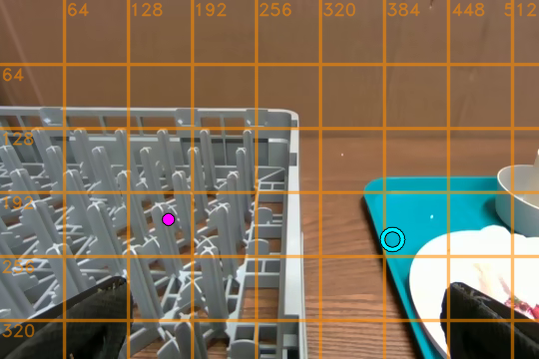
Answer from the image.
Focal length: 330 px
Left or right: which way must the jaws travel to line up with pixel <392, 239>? right
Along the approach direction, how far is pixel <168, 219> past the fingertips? about 0.157 metres
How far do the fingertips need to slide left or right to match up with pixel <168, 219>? left 0.100 metres
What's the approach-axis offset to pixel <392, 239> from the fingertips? about 0.224 metres
